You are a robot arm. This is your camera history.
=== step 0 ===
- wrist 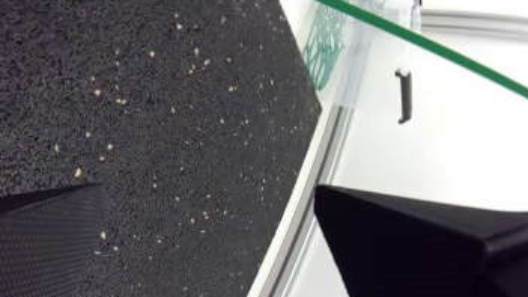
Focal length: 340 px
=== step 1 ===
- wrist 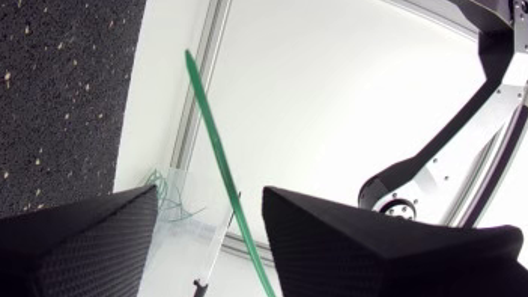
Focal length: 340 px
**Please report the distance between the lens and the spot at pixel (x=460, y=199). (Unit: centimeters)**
81.3

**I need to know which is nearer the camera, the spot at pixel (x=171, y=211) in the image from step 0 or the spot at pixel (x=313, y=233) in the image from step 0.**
spot at pixel (x=171, y=211) in the image from step 0

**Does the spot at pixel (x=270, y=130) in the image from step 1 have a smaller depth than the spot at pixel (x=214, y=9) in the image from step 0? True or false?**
False.

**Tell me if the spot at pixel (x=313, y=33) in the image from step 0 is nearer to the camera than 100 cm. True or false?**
True.

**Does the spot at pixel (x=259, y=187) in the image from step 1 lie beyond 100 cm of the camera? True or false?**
False.

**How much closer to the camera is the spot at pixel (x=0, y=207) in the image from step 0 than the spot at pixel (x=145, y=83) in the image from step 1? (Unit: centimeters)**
41.0

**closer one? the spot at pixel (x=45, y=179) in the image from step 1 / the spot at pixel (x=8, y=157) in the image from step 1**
spot at pixel (x=8, y=157) in the image from step 1

